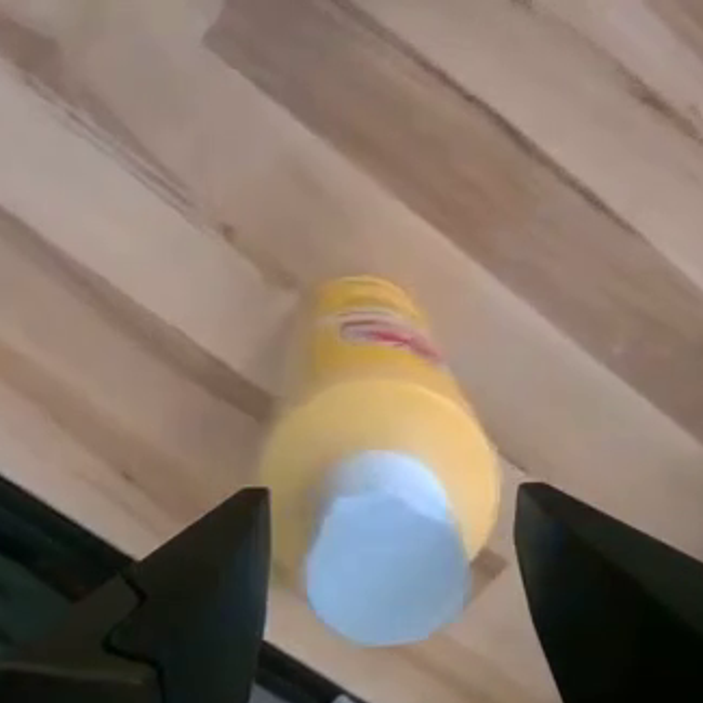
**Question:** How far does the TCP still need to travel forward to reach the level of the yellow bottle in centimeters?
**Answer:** 1.0

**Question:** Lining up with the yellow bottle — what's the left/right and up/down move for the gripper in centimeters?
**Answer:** left: 0.4 / up: 0.3

